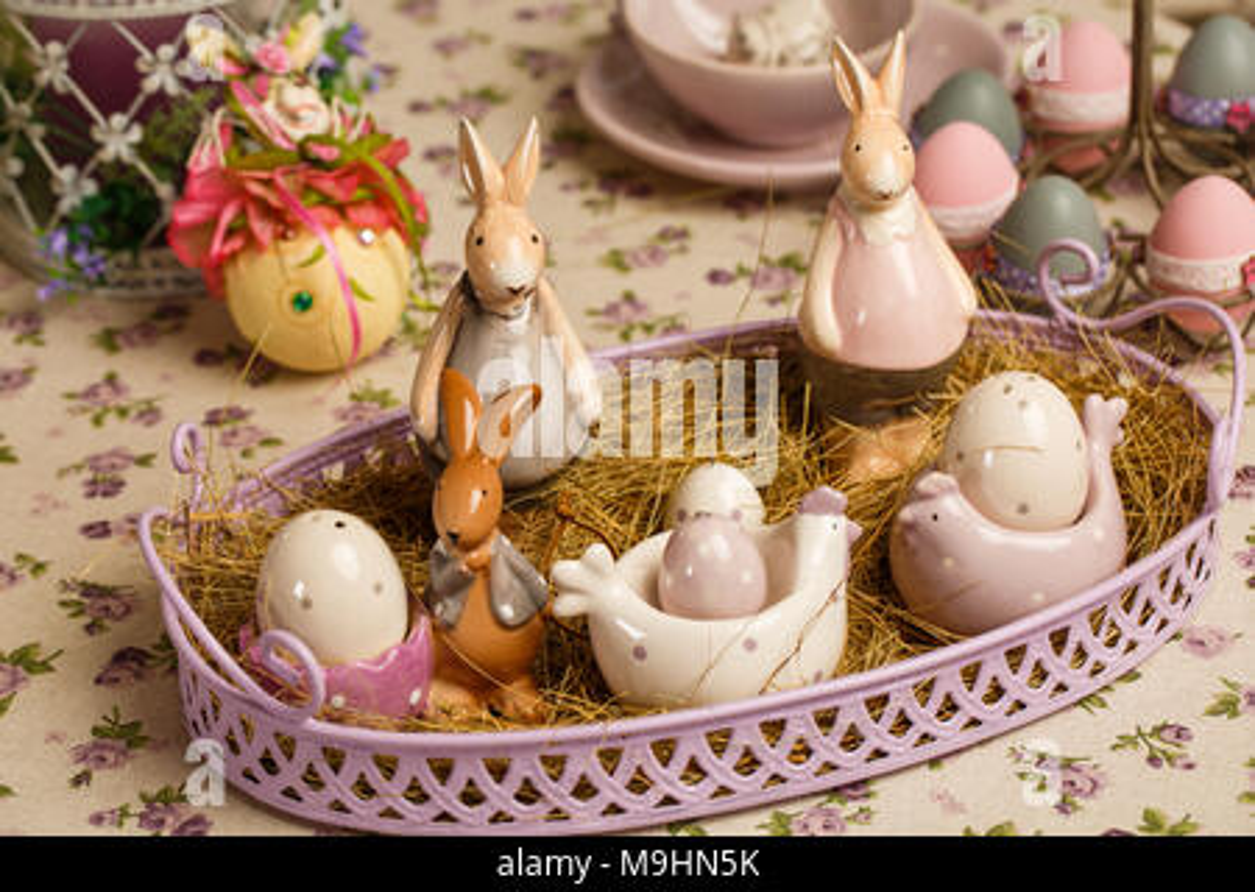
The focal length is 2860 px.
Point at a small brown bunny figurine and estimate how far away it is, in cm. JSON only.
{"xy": [481, 564], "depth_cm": 84.9}
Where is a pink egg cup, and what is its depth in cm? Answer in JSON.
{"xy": [350, 681], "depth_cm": 83.3}
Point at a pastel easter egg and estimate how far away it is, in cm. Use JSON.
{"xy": [316, 296], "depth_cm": 105.0}
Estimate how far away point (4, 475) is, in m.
1.039
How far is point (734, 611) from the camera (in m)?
0.838
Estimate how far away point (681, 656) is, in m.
0.833
